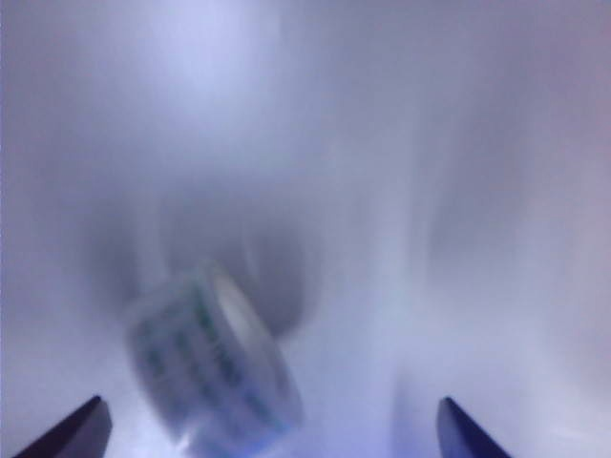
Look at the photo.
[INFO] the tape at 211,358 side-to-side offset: Left: 0.5 inches.
